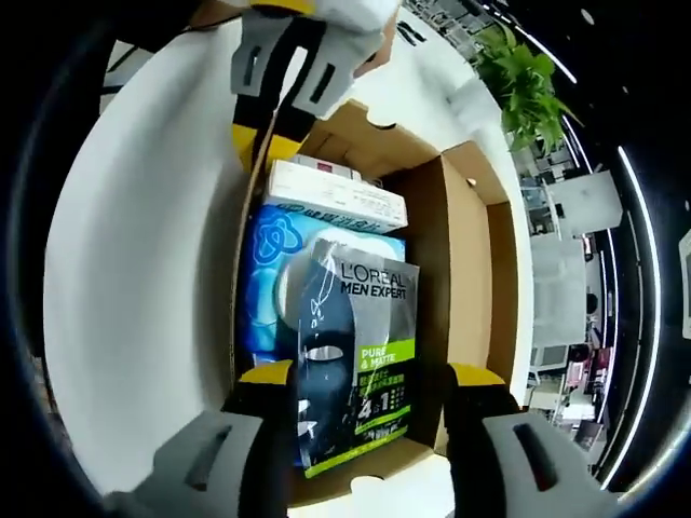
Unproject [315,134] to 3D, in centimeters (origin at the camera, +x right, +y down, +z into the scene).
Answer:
(-4.1, -11.5, 17.7)

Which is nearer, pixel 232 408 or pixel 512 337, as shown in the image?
pixel 232 408

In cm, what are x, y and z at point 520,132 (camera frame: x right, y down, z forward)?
(40.3, -33.1, 39.7)

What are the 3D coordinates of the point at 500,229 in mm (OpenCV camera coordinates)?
(208, -50, 293)

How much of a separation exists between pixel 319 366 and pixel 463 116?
65.4cm

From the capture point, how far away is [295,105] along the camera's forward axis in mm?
119

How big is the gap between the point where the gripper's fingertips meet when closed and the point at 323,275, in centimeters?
6.4

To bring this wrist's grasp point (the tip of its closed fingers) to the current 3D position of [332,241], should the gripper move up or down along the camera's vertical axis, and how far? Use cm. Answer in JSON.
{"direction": "up", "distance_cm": 7.1}

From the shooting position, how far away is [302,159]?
184 mm

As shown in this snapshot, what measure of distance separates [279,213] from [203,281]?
0.088 meters

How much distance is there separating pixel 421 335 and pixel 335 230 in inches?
4.95

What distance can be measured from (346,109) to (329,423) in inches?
9.43

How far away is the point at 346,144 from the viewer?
0.635 ft

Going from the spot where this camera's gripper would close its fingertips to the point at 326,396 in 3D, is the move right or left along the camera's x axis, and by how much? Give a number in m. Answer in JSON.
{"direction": "left", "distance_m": 0.036}

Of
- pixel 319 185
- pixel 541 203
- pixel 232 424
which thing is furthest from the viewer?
pixel 541 203

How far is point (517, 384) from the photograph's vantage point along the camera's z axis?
1.825 feet

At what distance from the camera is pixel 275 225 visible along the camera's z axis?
14.7 centimetres

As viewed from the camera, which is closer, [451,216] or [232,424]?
[232,424]

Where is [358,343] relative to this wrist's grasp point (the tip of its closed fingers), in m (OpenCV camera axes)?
(-0.013, 0.004, 0.031)

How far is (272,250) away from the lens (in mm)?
144

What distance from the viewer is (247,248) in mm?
143

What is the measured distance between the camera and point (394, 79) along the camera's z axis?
35.2 centimetres

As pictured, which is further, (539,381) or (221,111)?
(539,381)

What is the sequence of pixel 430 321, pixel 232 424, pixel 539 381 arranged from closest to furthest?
pixel 232 424
pixel 430 321
pixel 539 381

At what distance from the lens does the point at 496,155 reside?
24.94 inches

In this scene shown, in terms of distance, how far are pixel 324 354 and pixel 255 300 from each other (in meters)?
0.058

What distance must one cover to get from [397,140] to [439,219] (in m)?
0.087
